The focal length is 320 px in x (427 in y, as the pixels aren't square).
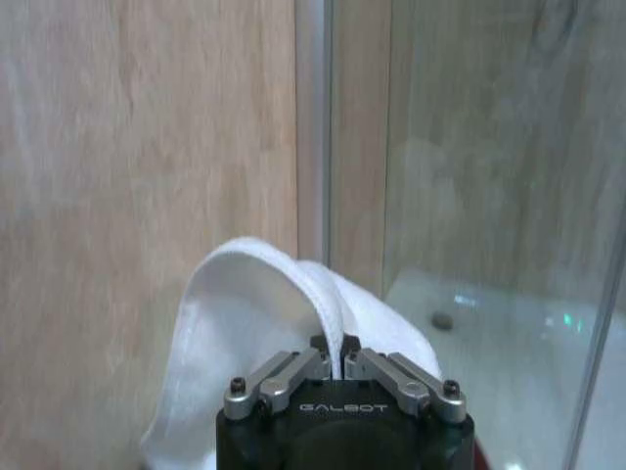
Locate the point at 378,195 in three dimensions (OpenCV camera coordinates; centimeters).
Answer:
(7.7, -3.9, 40.1)

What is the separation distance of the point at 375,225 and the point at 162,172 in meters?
0.254

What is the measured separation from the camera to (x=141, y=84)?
0.224 metres

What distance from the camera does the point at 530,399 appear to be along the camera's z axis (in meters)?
0.373

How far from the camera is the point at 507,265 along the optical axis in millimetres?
356

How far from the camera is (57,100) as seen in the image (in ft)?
0.591

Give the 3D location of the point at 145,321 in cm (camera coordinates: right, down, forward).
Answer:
(-13.3, 5.0, 24.8)

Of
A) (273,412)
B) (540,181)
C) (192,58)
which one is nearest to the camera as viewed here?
(273,412)

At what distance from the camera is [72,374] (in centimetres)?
20.4

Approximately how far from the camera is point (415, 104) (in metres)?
0.364

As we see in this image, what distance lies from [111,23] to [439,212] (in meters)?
0.336

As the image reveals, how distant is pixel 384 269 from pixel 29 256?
13.55 inches

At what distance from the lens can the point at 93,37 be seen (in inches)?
7.62

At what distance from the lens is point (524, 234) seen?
1.122 ft

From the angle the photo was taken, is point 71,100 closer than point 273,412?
No

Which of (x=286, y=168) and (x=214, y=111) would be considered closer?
(x=214, y=111)

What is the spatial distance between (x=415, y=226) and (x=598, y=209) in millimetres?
175

